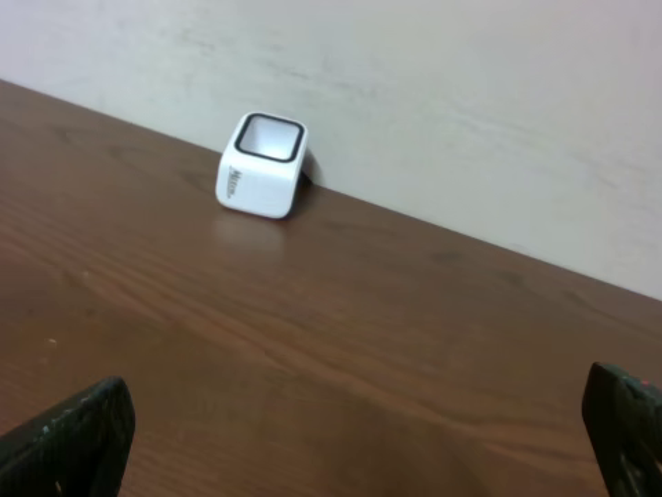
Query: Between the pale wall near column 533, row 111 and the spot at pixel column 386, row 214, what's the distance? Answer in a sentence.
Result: That's roughly 21.8 centimeters.
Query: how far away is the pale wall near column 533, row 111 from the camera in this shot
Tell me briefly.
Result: Roughly 52.3 centimeters.
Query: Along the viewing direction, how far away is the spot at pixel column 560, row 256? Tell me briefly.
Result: 58.6 centimeters from the camera.
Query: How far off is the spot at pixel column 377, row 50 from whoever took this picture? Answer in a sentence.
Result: The depth is 54.6 centimeters.
